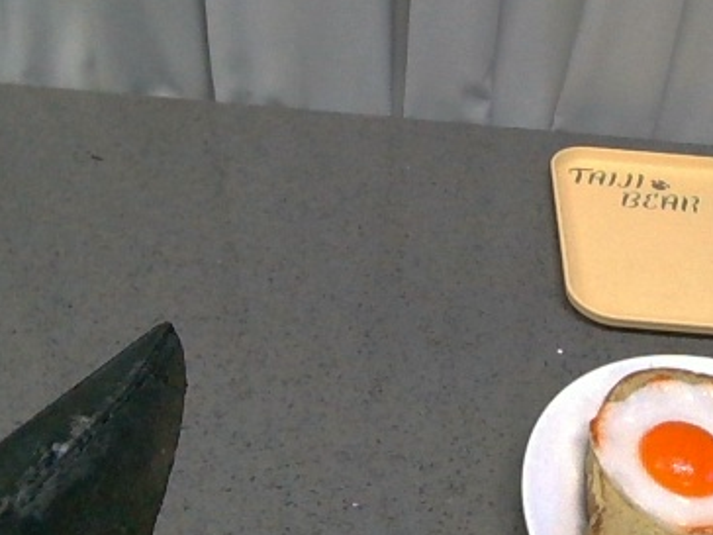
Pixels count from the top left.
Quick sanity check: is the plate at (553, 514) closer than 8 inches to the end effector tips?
No
